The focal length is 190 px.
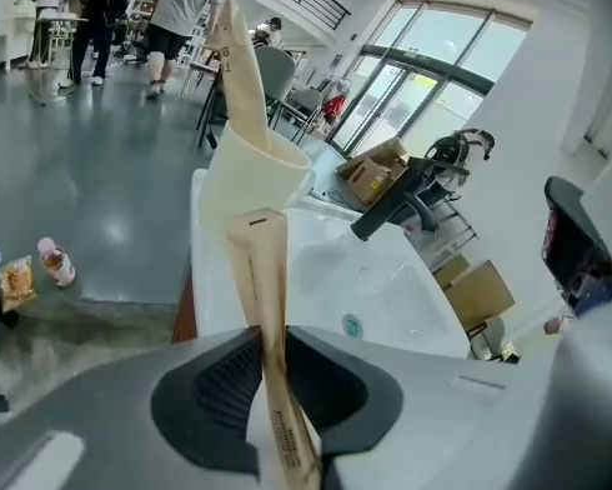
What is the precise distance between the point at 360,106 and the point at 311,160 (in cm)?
261.5

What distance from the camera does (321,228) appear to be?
317mm

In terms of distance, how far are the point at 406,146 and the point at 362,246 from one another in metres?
3.569

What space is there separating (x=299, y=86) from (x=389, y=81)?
2.717m

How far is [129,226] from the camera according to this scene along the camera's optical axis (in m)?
0.539

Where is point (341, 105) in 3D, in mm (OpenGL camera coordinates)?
(895, 3058, -3627)

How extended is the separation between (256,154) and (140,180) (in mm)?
968

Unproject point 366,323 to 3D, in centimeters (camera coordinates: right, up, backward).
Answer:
(13.4, -16.9, -39.8)

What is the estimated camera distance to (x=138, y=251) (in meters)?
0.527

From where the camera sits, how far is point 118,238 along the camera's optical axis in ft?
1.608

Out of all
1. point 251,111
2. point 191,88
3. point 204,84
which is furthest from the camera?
point 204,84

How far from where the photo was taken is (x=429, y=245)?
2206mm

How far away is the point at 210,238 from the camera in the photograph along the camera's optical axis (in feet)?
0.572

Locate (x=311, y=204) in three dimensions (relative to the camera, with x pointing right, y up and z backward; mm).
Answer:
(11, 71, -329)

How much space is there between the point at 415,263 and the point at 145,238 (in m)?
0.922

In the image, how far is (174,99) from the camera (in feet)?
4.714

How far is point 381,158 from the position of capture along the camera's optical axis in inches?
95.90

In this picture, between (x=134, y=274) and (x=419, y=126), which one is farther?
(x=419, y=126)

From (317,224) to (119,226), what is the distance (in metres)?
0.758

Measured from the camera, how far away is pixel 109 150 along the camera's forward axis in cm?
61.9

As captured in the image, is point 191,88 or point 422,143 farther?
point 422,143

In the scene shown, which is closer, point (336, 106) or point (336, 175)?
point (336, 175)

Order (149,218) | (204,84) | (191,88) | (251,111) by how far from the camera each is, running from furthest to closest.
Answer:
(204,84) > (191,88) > (149,218) > (251,111)
